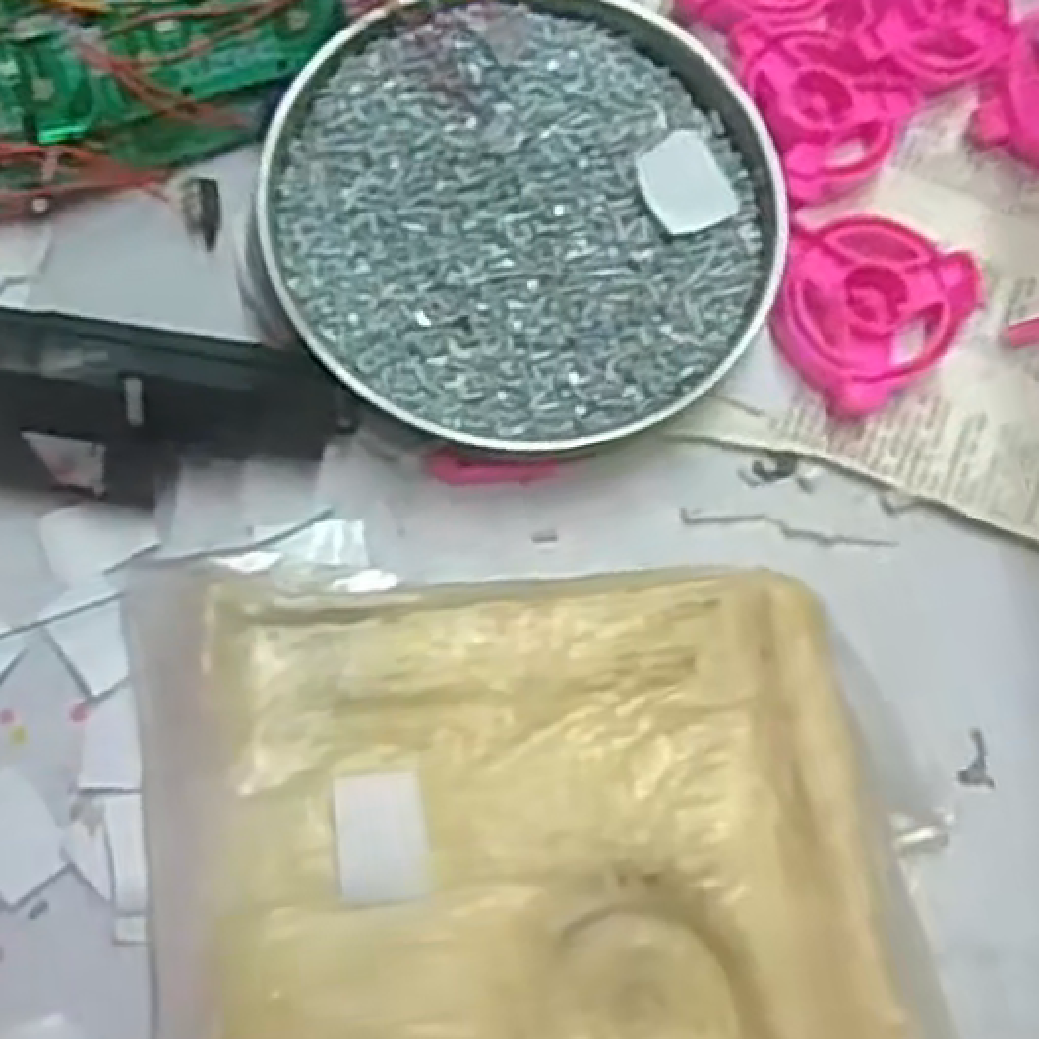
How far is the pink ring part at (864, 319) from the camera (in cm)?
38.7
